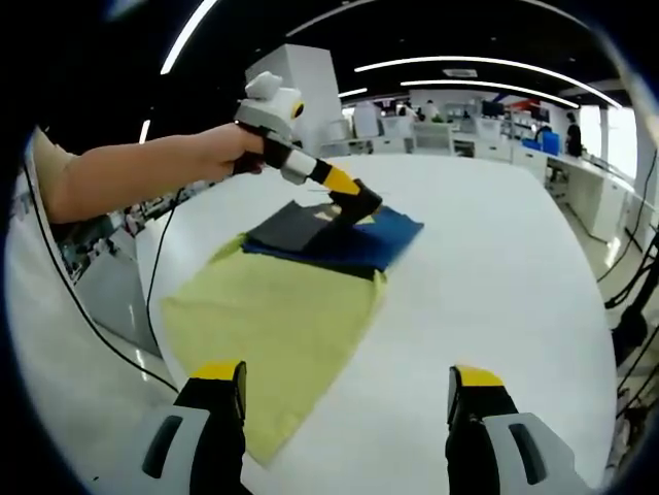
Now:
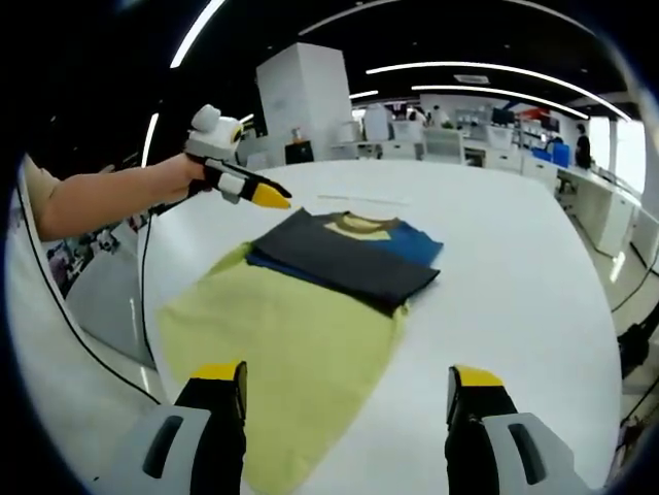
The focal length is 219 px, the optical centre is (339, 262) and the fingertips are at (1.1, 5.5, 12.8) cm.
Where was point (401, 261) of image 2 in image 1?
[382, 239]
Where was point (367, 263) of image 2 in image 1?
[351, 243]
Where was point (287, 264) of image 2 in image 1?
[279, 249]
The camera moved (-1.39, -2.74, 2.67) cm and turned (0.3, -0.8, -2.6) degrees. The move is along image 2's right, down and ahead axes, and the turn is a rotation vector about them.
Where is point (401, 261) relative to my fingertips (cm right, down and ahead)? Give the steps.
In image 1: (382, 239)
Lens distortion: small
Without the rotation = (382, 239) rotated by (-0.3, 0.8, 2.6) degrees = (386, 242)
Disparity in y = 242 - 261 = -19 px
Pixels from centre = 242 - 262 = -20 px
Depth = (focal length * move down - pixels from centre * move ahead) / disparity = (219 * (-2.74) - (-20) * 2.67) / (-19) = (-600.06 - (-53.4)) / (-19) = -546.66 / (-19) = 28.8 cm
Right of the camera: about 8.3 cm
Down from the camera: about -0.2 cm
From the fingertips = (right, down, depth) - fingertips = (8.3, -0.2, 28.8) - (1.1, 5.5, 12.8) = (7.2, -5.7, 16.0) cm
Would the fingertips close on that exact spot? no
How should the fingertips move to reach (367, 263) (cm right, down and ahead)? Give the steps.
In image 1: (351, 243)
Lens distortion: small
Without the rotation = (351, 243) rotated by (-0.3, 0.8, 2.6) degrees = (355, 245)
Disparity in y = 245 - 263 = -18 px
Pixels from centre = 245 - 262 = -17 px
Depth = (focal length * move down - pixels from centre * move ahead) / disparity = (219 * (-2.74) - (-17) * 2.67) / (-18) = (-600.06 - (-45.39)) / (-18) = -554.67 / (-18) = 30.8 cm
Right of the camera = (x - centre x) * depth / focal length = (367 - 339) * 30.8 / 219 = 3.9 cm
Down from the camera = (y - centre y) * depth / focal length = (263 - 262) * 30.8 / 219 = 0.1 cm
From the fingertips = (right, down, depth) - fingertips = (3.9, 0.1, 30.8) - (1.1, 5.5, 12.8) = (2.8, -5.4, 18.0) cm
Would the fingertips close on that exact spot? no
